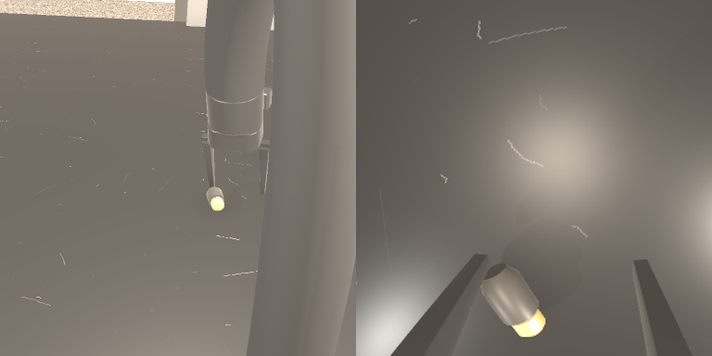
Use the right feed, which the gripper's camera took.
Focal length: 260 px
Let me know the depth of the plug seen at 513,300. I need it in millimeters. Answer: About 114 millimeters
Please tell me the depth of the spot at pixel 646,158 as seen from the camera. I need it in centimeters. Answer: About 11.6 centimeters
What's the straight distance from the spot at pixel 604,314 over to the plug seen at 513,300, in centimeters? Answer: About 5.7 centimeters
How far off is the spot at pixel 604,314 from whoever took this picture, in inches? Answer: About 5.2 inches
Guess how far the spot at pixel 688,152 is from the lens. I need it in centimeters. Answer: About 11.2 centimeters
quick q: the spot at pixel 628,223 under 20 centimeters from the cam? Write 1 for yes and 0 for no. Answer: 1
